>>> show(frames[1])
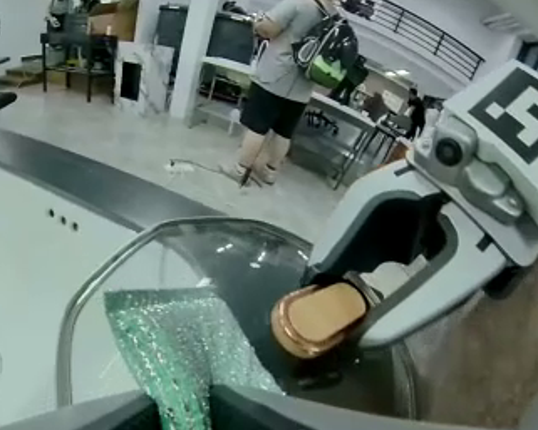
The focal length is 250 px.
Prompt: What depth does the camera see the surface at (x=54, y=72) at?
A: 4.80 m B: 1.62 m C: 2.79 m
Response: C

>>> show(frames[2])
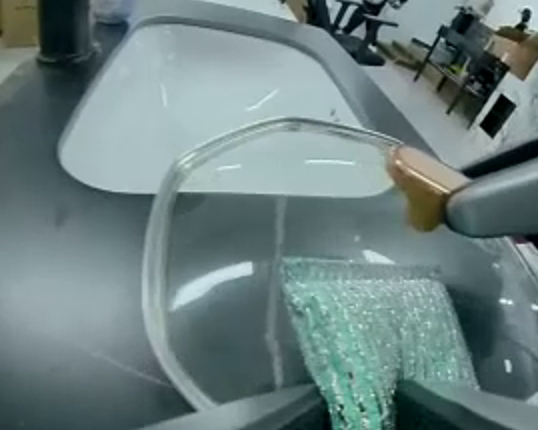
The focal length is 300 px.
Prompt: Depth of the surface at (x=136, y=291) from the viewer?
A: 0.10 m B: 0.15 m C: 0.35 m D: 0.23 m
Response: B

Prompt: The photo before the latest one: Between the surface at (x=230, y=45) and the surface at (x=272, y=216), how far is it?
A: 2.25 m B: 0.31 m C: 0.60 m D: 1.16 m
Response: A

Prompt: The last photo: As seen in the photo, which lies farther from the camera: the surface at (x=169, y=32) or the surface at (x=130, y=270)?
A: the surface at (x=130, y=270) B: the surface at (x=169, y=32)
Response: B

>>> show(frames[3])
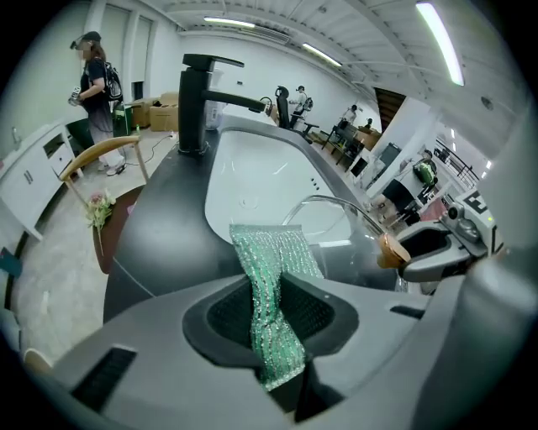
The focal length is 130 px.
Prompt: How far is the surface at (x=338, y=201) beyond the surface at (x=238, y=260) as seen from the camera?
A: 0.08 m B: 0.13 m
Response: B

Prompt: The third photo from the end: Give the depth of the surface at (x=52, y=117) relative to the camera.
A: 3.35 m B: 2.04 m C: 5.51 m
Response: B

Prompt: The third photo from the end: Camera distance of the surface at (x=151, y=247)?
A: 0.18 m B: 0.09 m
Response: A

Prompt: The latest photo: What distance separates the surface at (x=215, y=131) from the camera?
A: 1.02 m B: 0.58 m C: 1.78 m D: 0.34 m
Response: D

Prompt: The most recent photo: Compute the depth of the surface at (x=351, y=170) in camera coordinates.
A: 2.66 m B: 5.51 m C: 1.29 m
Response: A

